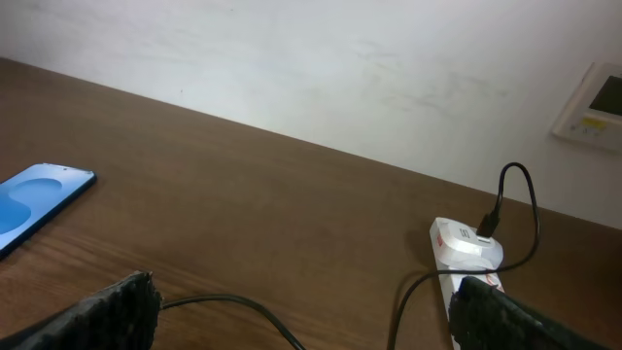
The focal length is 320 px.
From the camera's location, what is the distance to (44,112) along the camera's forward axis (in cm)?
51.0

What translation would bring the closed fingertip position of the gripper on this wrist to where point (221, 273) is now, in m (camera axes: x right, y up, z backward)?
(-0.085, -0.063, -0.213)

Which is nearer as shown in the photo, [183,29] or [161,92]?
[183,29]

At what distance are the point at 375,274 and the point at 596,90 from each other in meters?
0.472

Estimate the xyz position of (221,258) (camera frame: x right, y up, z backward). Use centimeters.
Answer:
(-9.0, -8.7, -32.5)

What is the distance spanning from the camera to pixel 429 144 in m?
0.592

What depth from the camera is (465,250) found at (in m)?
0.340

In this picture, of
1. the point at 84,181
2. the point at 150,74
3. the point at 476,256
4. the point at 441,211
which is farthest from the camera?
the point at 150,74

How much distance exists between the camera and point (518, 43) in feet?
1.619

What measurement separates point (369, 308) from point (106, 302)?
0.281m

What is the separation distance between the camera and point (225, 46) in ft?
1.903

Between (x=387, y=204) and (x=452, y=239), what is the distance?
150 mm

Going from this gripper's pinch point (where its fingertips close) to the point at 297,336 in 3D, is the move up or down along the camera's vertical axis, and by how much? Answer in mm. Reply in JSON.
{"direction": "down", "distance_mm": 104}

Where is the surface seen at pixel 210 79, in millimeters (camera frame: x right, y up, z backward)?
(-190, 185, -613)

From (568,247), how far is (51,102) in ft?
2.942

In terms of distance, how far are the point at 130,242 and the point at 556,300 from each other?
0.492 m

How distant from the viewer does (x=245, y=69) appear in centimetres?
59.3

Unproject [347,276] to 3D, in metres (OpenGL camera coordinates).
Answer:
(0.043, -0.111, -0.342)

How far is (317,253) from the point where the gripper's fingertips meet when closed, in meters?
0.273

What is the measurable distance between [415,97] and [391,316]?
1.275 feet

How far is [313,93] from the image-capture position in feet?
1.933

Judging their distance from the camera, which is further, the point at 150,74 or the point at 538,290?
the point at 150,74

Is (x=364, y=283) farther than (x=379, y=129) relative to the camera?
No

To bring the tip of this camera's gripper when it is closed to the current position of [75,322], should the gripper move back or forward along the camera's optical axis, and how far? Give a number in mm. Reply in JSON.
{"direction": "back", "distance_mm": 31}

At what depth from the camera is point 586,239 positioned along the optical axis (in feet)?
1.750

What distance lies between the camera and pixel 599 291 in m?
0.415

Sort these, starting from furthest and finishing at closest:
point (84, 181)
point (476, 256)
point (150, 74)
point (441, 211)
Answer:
point (150, 74) → point (441, 211) → point (84, 181) → point (476, 256)
